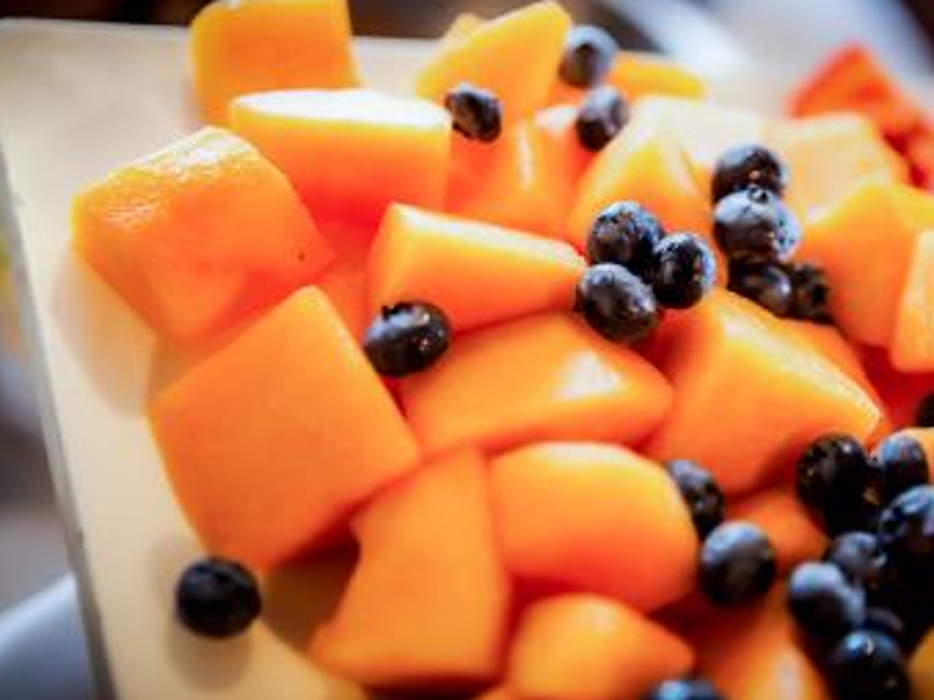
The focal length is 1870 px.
Q: What's the distance to the orange melon cube at (279, 434) from the camera position (inches)? Tell me briefly.
A: Approximately 11.5 inches.
Q: camera to the point at (781, 483) distance pls
Use inches. Tell me briefly.
A: Somewhere near 12.4 inches.
Q: What's the distance from my viewpoint to the point at (692, 618) (inches)? Answer in a sentence.
A: The camera is 11.7 inches from the point at (692, 618).
Q: Between the orange melon cube at (279, 434) and the point at (318, 208), how far is it (inches)? Answer in a sentence.
A: It comes to 1.9 inches.
Q: please estimate depth for the point at (114, 299)
Use inches. Tell me briefly.
A: Maybe 12.5 inches.
Q: the depth at the point at (318, 208) (inches)? Answer in a sentence.
A: The camera is 12.7 inches from the point at (318, 208).
